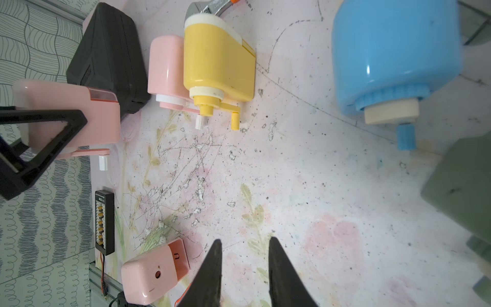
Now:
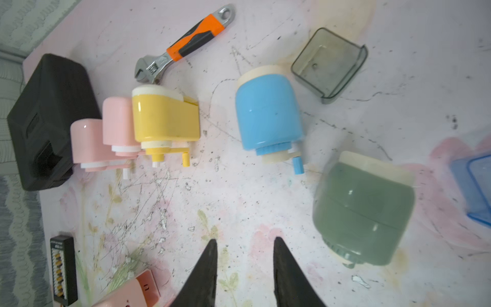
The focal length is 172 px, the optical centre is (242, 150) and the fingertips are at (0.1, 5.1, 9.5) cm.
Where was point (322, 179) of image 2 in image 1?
[440, 164]
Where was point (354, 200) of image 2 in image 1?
out of view
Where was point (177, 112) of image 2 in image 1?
[234, 57]
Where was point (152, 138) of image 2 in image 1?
[203, 82]
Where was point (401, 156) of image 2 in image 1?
out of view
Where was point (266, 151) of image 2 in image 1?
[379, 99]
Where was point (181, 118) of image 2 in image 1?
[238, 65]
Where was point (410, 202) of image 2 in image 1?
out of view
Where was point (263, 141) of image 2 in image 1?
[382, 78]
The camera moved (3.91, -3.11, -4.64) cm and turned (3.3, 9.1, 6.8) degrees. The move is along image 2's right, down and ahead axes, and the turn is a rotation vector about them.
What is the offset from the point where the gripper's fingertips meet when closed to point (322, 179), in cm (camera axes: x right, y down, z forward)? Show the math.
Same point in image 1: (440, 164)
Lens distortion: small
With the camera's turn undone = (440, 164) rotated by (-3.3, -9.1, -6.8) degrees = (387, 152)
Shift in x = 387 - 322 = 65 px
Pixels from centre = 387 - 242 = 145 px
Depth = (focal length * move right - pixels from centre * move ahead) / shift = (172 * 3.91 - 145 * (-4.64)) / 65 = (672.52 - (-672.8)) / 65 = 1345.32 / 65 = 20.7 cm
Right of the camera = (x - centre x) * depth / focal length = (322 - 242) * 20.7 / 172 = 9.6 cm
Down from the camera = (y - centre y) * depth / focal length = (179 - 150) * 20.7 / 172 = 3.5 cm
From the fingertips = (right, down, depth) - fingertips = (9.6, 3.5, 20.7) - (0.1, 5.1, 9.5) = (9.5, -1.6, 11.2) cm
Between the fingers? no
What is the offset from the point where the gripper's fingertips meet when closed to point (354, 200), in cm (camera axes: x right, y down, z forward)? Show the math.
Same point in image 1: out of view, so can't triangulate
Depth: about 12.0 cm
Right of the camera: about 7.8 cm
Down from the camera: about 3.3 cm
From the fingertips = (right, down, depth) - fingertips = (7.8, 3.3, 12.0) - (0.1, 5.1, 9.5) = (7.7, -1.8, 2.5) cm
Between the fingers? no
